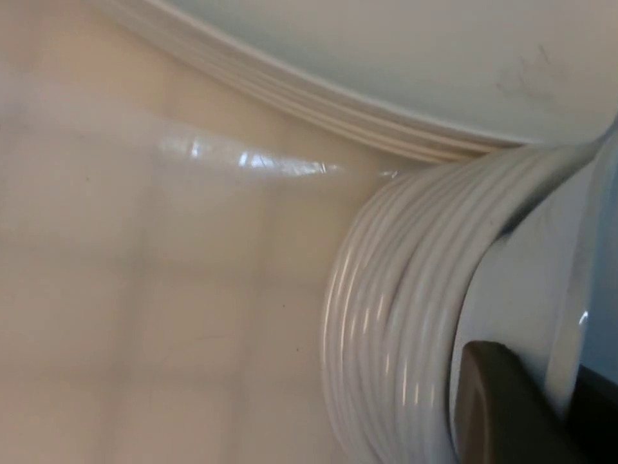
### Need depth of the point at 22,36 from the camera.
7.3 inches.

### Tell me how far into the scene the point at 39,120 sits, measured from the camera.
7.3 inches.

### how far away is the point at 306,409 from the camera in this shot
9.0 inches.

### Which has more distance from the camera: the point at 216,306 or the point at 410,357?
The point at 216,306.

### Check whether the distance from the camera to the point at 145,144 is below 4 inches. Yes or no?
No.

### what depth is the point at 188,371 at
8.1 inches.

### Between the point at 410,357 and the point at 22,36, how far is it?
6.1 inches.

